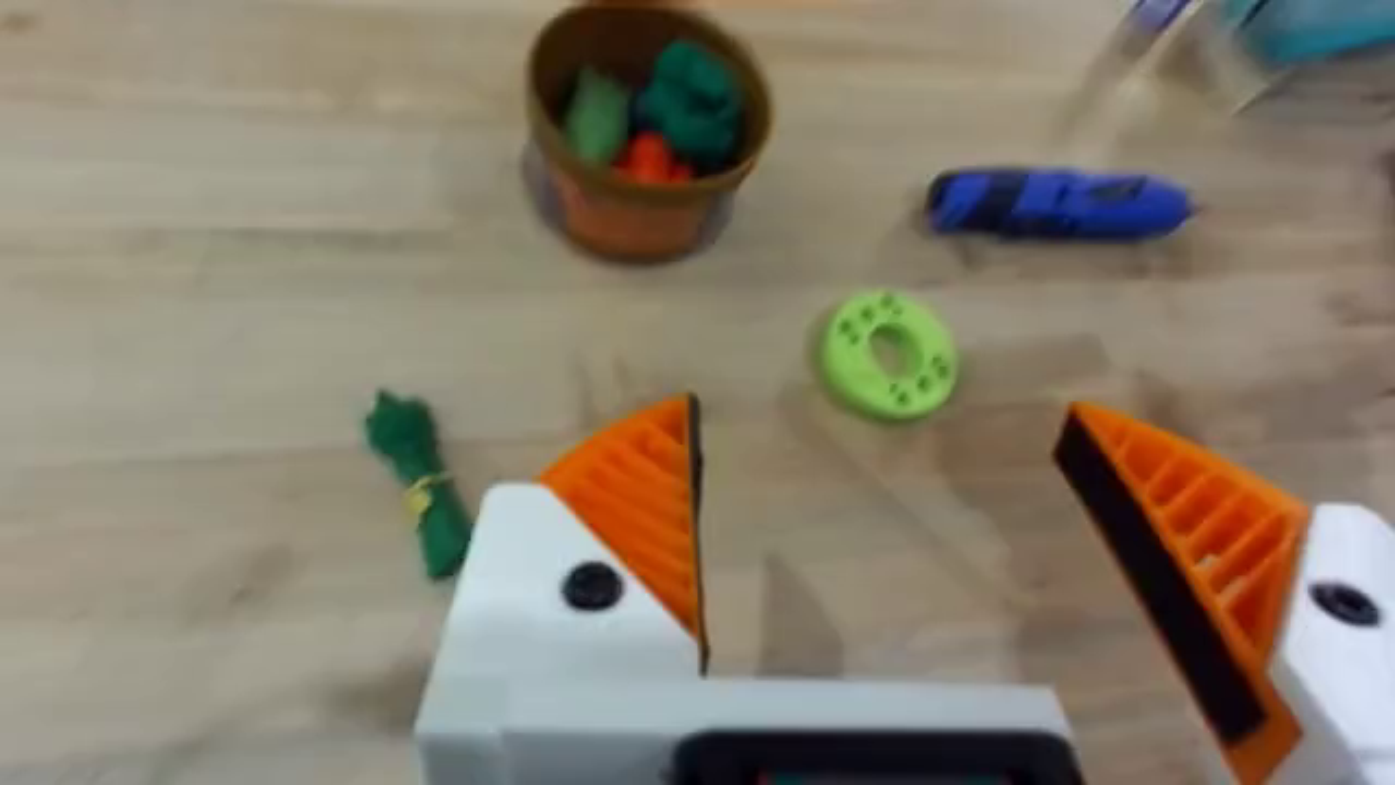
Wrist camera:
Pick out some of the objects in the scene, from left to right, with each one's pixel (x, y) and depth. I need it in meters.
1. dark green object: [402, 432]; 0.413 m
2. dark green object: [596, 125]; 0.458 m
3. brown pot: [607, 212]; 0.447 m
4. red object: [646, 158]; 0.462 m
5. dark green object: [692, 99]; 0.450 m
6. light green object: [929, 371]; 0.504 m

